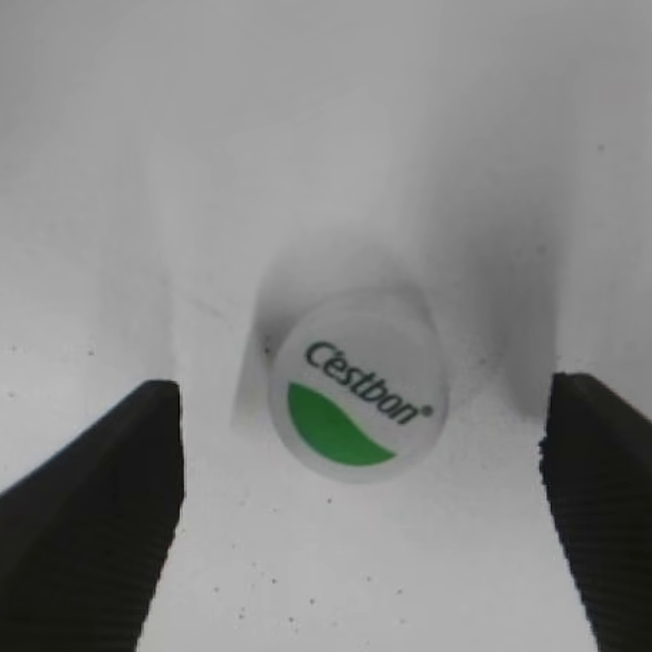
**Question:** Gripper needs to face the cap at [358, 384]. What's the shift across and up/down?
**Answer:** Shift 0.001 m left and 0.013 m up.

